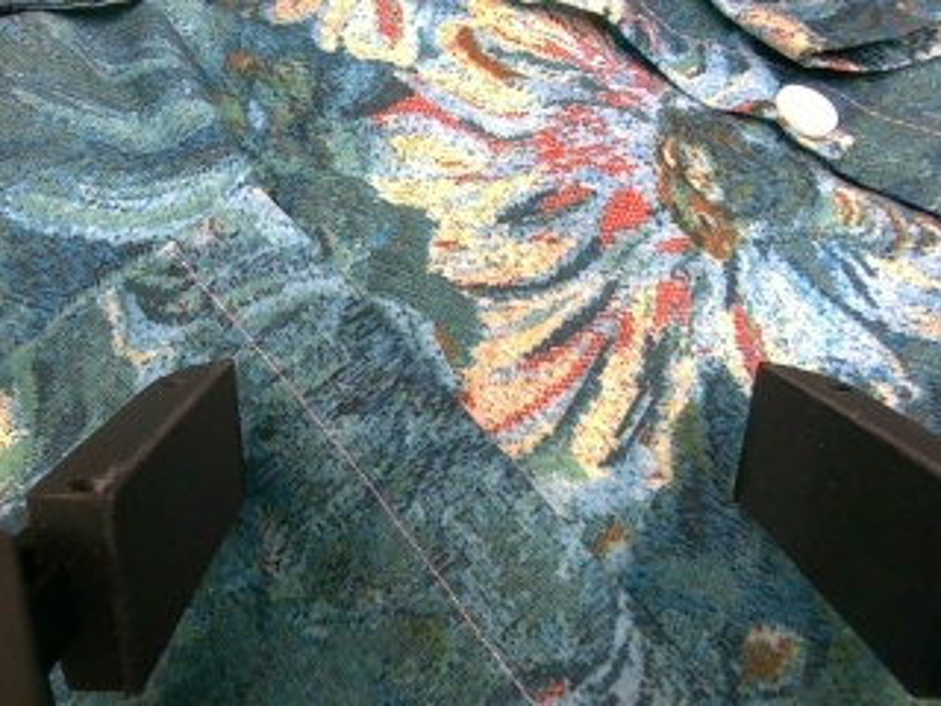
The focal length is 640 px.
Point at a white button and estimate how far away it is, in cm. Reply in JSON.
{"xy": [804, 110], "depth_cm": 12.6}
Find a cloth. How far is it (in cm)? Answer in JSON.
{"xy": [480, 210], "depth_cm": 10.5}
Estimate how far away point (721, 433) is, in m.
0.103
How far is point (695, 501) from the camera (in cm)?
9.6
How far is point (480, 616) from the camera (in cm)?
8.2
